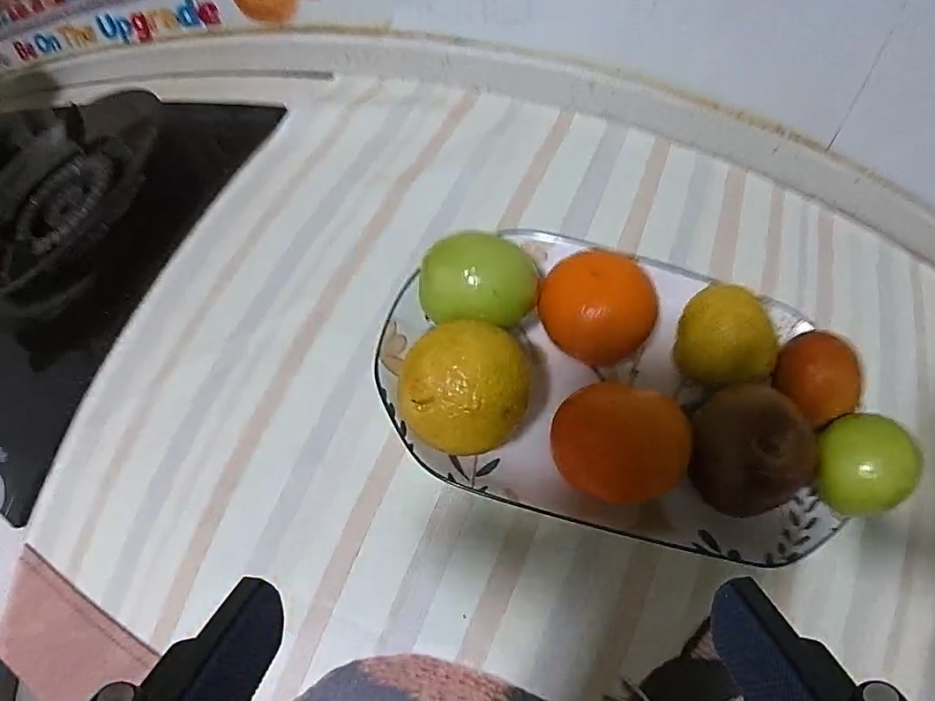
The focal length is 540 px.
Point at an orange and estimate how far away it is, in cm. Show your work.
Pixel: (620, 444)
Endpoints: (550, 427), (688, 461)
Apparent size = sqrt((688 - 550)^2 + (461 - 427)^2) = 142 px
True size: about 6.3 cm
Distance = focal length * true size / apparent size = 540 * 6.3 / 142 = 24.0 cm
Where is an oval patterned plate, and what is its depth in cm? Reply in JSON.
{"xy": [517, 473], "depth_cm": 26.8}
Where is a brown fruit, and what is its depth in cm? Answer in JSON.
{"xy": [752, 444], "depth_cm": 22.1}
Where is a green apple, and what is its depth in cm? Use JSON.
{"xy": [870, 460], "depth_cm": 20.8}
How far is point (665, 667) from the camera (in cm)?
24.6
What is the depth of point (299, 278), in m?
0.327
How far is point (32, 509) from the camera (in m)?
0.269
